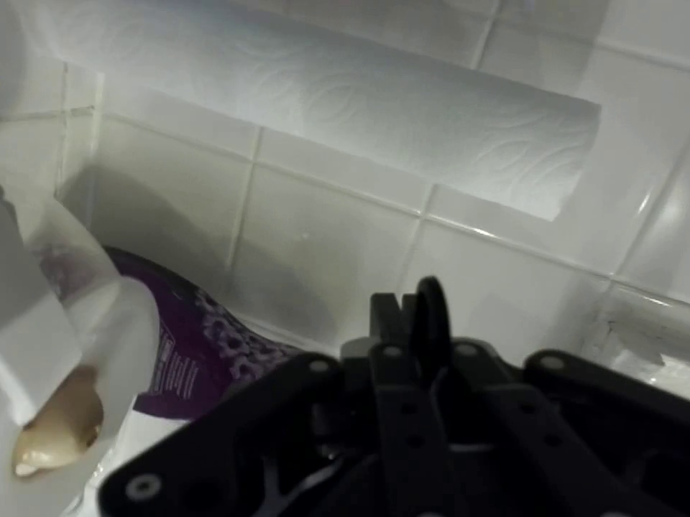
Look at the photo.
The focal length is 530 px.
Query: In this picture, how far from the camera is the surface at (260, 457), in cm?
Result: 9.7 centimeters
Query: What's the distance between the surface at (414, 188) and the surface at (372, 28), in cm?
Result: 9.1 centimeters
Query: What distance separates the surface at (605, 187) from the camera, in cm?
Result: 29.3 centimeters
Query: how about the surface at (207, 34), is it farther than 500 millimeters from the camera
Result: no
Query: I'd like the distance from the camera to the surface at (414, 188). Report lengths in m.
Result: 0.314 meters
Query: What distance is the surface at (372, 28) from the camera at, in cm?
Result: 29.0 centimeters
